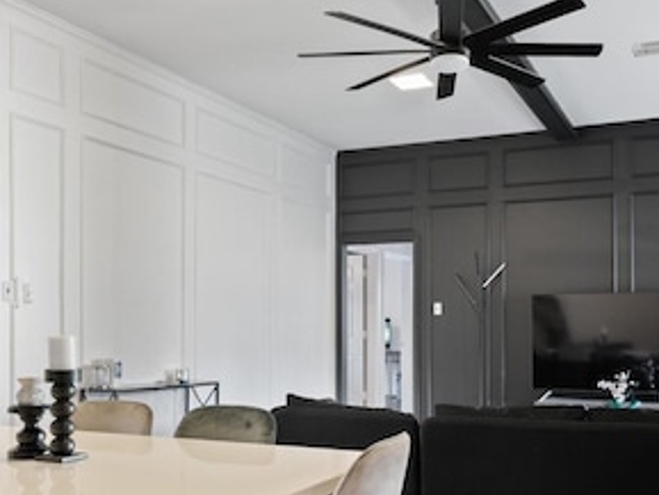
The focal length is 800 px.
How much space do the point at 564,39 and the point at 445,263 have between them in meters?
3.19

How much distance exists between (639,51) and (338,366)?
4.33 metres

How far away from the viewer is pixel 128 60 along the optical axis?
567 centimetres

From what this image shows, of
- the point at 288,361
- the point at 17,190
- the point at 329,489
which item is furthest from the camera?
the point at 288,361

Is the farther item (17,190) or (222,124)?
(222,124)

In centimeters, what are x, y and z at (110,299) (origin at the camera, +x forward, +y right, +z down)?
(542, -144, 36)

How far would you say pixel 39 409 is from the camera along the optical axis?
2.37 metres

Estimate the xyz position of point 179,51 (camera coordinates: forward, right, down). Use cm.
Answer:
(560, -98, -129)

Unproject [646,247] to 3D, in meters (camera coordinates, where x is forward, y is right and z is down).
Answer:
(7.01, 2.87, 0.00)

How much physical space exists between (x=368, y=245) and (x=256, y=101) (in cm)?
230

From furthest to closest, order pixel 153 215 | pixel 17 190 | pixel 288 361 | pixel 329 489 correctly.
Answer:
pixel 288 361
pixel 153 215
pixel 17 190
pixel 329 489

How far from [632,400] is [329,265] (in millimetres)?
3288

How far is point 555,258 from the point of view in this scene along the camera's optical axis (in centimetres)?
742

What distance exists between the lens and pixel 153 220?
5852 mm

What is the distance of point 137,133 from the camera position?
5.74 metres

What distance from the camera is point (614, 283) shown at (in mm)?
7113

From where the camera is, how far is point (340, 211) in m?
8.41

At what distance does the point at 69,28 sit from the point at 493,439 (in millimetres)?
3559

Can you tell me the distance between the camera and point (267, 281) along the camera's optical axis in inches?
282

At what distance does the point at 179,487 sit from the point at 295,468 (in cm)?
33

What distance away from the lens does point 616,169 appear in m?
7.21

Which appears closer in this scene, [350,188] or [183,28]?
[183,28]

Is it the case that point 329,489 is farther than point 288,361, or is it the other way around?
point 288,361
